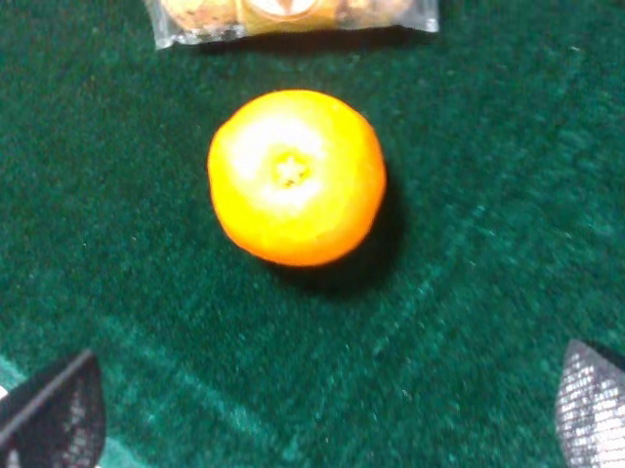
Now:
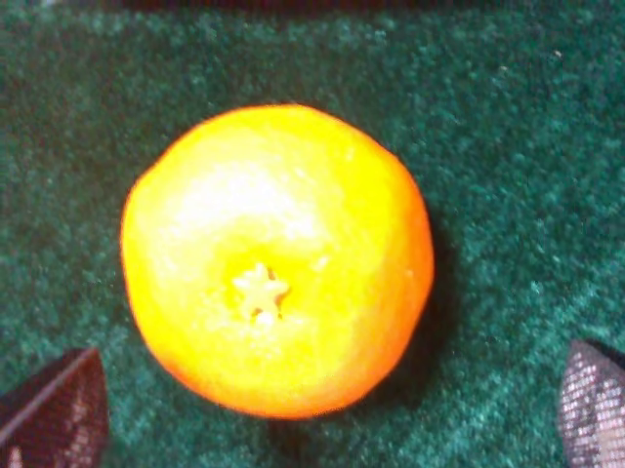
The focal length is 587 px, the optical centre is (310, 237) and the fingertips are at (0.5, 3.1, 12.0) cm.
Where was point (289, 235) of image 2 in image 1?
[307, 141]
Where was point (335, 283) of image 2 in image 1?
[331, 164]
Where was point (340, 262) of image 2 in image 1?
[334, 154]
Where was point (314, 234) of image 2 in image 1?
[320, 140]
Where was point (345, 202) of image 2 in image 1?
[335, 125]
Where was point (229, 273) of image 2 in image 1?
[275, 163]
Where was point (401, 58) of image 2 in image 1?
[363, 78]
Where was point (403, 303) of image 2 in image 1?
[368, 184]
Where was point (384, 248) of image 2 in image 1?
[356, 148]
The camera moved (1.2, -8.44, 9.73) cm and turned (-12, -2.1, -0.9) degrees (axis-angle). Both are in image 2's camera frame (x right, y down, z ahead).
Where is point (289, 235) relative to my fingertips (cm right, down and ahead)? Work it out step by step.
Same point in image 1: (307, 141)
Lens distortion: small
With the camera's turn undone = (307, 141) rotated by (12, 2.1, 0.9) degrees = (332, 8)
Disparity in y = 8 - 235 = -227 px
Pixels from centre = 8 - 237 = -229 px
Depth = (focal length * move down - pixels from centre * move ahead) / disparity = (587 * (-8.44) - (-229) * 9.73) / (-227) = (-4954.28 - (-2228.17)) / (-227) = -2726.11 / (-227) = 12.0 cm
Right of the camera = (x - centre x) * depth / focal length = (289 - 310) * 12.0 / 587 = -0.4 cm
Down from the camera = (y - centre y) * depth / focal length = (235 - 237) * 12.0 / 587 = 0.0 cm
From the fingertips = (right, down, depth) - fingertips = (-0.4, 0.0, 12.0) - (0.5, 3.1, 12.0) = (-0.9, -3.1, 0.0) cm
Would closing now pinch that exact spot? no
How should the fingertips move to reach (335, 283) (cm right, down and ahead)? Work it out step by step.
Same point in image 1: (331, 164)
Lens distortion: small
With the camera's turn undone = (331, 164) rotated by (12, 2.1, 0.9) degrees = (356, 34)
Disparity in y = 34 - 283 = -249 px
Pixels from centre = 34 - 237 = -203 px
Depth = (focal length * move down - pixels from centre * move ahead) / disparity = (587 * (-8.44) - (-203) * 9.73) / (-249) = (-4954.28 - (-1975.19)) / (-249) = -2979.09 / (-249) = 12.0 cm
Right of the camera = (x - centre x) * depth / focal length = (335 - 310) * 12.0 / 587 = 0.5 cm
Down from the camera = (y - centre y) * depth / focal length = (283 - 237) * 12.0 / 587 = 0.9 cm
From the fingertips = (right, down, depth) - fingertips = (0.5, 0.9, 12.0) - (0.5, 3.1, 12.0) = (0.0, -2.2, 0.0) cm
Would closing now pinch that exact spot? no
